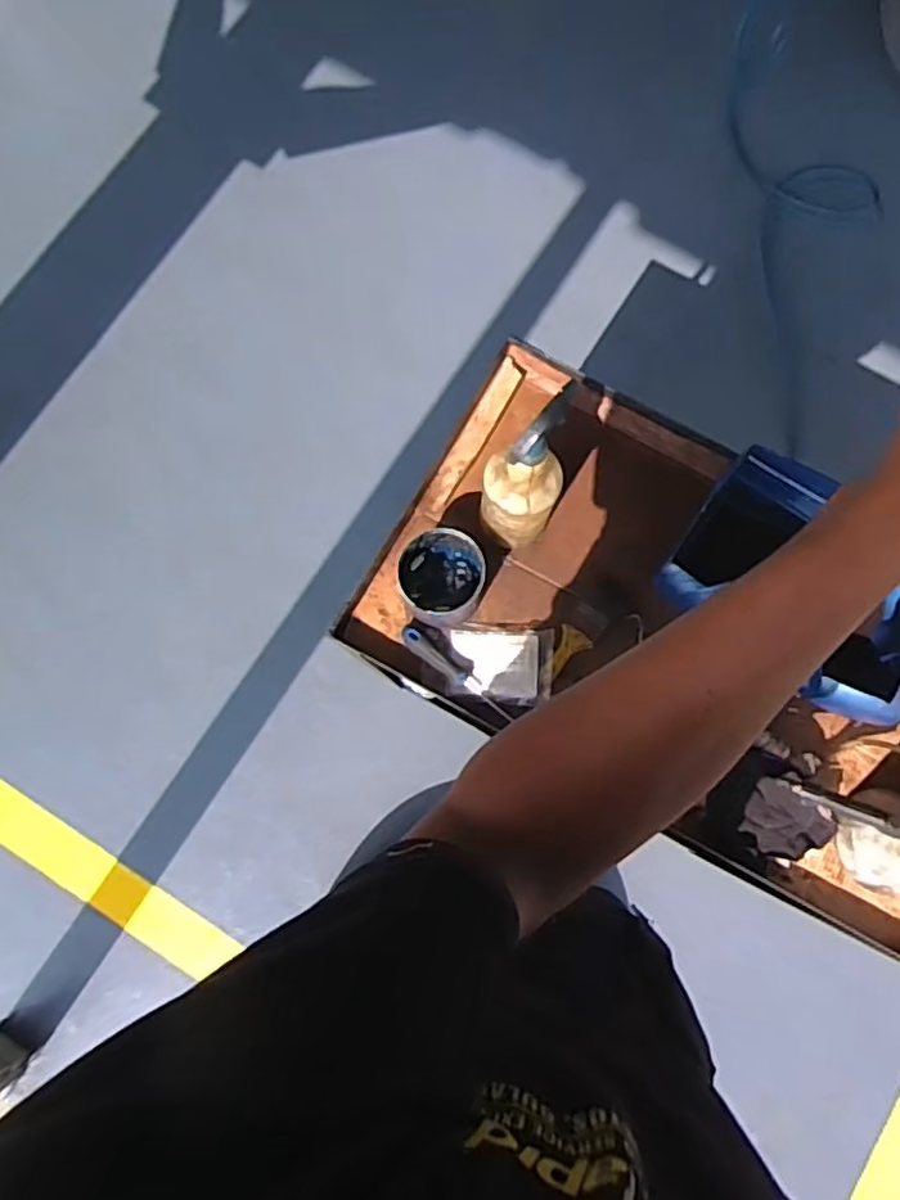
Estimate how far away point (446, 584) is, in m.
0.850
